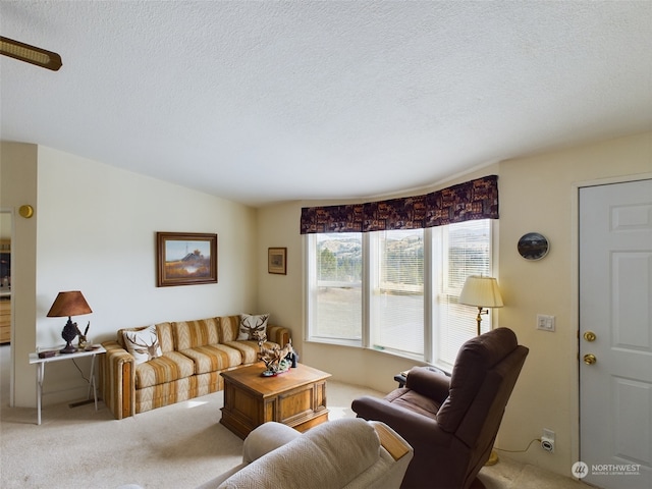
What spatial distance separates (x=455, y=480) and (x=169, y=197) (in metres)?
4.18

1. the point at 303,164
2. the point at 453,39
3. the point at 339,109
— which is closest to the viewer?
the point at 453,39

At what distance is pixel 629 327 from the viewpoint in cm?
210

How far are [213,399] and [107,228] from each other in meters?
2.30

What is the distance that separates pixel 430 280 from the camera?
3.38 m

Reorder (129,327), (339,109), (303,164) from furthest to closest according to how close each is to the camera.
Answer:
(129,327) → (303,164) → (339,109)

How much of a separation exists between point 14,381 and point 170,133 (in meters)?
3.05

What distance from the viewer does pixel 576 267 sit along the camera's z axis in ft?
7.49

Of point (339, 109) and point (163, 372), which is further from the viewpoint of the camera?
point (163, 372)

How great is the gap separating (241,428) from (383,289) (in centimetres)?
206

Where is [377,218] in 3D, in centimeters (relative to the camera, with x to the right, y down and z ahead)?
(61, -31, 388)

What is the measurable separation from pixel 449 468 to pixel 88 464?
102 inches

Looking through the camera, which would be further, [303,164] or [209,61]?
[303,164]

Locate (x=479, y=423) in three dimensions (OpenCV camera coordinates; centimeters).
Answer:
(80, 93, 171)

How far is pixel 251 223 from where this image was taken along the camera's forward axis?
5.14 meters

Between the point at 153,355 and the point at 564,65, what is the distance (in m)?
4.26

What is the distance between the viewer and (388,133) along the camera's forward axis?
7.61 ft

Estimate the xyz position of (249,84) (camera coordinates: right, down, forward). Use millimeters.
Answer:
(-441, -921, 1890)

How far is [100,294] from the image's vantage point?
3754mm

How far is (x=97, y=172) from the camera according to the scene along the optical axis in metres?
3.75

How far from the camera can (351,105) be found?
78.4 inches

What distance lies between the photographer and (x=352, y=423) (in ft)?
3.52
